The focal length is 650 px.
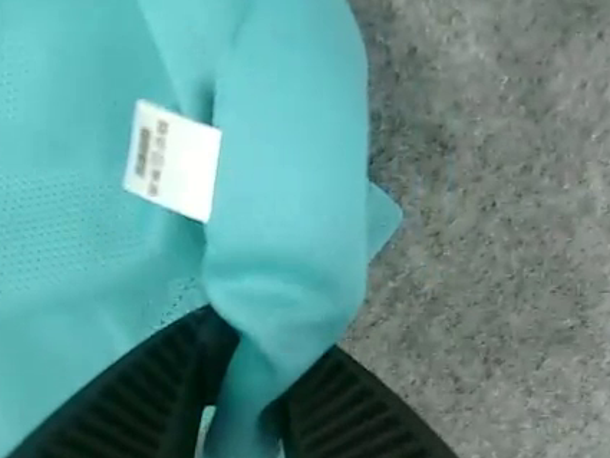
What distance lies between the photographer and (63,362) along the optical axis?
0.142 meters

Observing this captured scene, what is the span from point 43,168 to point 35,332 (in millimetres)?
36

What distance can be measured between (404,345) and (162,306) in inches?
2.68

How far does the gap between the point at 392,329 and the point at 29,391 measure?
3.54 inches

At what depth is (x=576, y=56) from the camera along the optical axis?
16.8cm

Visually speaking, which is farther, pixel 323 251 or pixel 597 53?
pixel 597 53

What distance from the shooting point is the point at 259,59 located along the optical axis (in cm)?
11.6

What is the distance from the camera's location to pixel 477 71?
161mm

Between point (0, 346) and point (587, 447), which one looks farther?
point (587, 447)

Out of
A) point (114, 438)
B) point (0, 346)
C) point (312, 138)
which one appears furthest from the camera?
point (0, 346)

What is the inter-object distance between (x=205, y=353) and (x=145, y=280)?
30 mm

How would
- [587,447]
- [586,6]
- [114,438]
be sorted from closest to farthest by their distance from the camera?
[114,438], [586,6], [587,447]

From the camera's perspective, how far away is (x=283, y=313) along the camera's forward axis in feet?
0.368

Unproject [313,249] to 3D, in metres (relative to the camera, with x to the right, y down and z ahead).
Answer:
(0.001, 0.003, 0.112)

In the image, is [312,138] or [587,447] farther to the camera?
[587,447]

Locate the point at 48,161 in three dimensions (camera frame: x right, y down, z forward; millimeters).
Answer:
(-52, -14, 130)

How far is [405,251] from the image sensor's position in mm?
168

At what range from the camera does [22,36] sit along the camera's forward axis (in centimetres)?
12.5

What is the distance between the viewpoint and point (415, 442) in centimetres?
9.5

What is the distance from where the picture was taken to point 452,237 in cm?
17.1

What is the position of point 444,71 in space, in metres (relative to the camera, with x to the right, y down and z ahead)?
(0.034, -0.039, 0.158)

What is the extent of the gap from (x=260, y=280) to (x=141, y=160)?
0.039 metres

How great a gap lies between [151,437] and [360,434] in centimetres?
3.1
